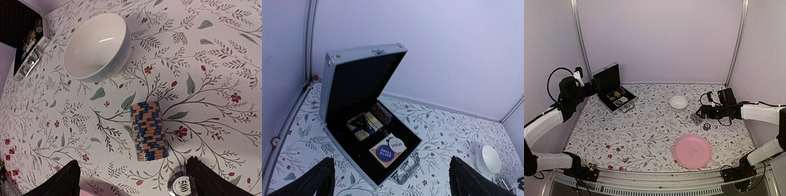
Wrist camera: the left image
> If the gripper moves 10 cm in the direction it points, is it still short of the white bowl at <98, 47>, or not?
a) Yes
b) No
a
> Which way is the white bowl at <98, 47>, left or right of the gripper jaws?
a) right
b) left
b
